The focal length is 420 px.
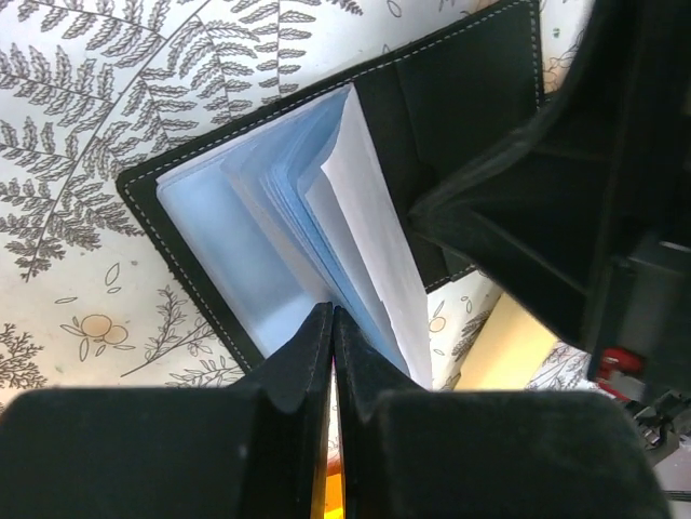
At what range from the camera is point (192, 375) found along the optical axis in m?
0.178

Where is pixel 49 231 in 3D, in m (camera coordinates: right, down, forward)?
(-0.093, -0.010, 0.135)

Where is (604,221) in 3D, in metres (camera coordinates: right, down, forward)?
(0.055, -0.009, 0.086)

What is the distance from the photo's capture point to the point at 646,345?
8.9 centimetres

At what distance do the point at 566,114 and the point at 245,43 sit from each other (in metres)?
0.096

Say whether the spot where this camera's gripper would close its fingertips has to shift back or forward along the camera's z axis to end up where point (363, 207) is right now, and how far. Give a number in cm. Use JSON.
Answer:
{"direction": "back", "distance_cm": 1.9}

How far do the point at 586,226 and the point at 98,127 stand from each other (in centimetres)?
14.2

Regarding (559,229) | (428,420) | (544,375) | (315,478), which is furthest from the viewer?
(544,375)

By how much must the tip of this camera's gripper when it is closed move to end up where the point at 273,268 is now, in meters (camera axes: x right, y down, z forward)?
(-0.023, -0.016, 0.015)

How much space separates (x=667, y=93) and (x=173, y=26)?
12.3 cm

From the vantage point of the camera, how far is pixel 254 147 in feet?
0.449

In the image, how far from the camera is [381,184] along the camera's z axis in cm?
15.7

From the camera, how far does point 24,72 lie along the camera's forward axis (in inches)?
4.56

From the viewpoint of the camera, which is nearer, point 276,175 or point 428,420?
point 428,420

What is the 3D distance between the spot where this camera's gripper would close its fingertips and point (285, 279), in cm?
2.9

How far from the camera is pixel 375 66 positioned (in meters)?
0.145

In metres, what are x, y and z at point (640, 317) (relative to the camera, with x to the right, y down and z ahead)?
(0.062, 0.011, 0.085)

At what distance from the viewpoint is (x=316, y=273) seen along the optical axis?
138mm

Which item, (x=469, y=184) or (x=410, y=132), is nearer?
(x=469, y=184)

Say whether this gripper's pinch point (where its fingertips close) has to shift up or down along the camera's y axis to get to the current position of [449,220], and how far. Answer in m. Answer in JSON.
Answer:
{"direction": "up", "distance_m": 0.033}

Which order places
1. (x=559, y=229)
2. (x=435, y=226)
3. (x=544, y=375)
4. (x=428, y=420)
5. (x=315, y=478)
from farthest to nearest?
(x=544, y=375) > (x=435, y=226) > (x=559, y=229) > (x=315, y=478) > (x=428, y=420)

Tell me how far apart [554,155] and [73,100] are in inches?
5.23

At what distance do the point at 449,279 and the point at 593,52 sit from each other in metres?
0.134

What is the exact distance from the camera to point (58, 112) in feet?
0.402

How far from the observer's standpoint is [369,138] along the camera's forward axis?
0.152 meters

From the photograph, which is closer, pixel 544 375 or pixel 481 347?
pixel 481 347

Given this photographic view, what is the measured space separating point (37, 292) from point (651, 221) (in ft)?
0.573
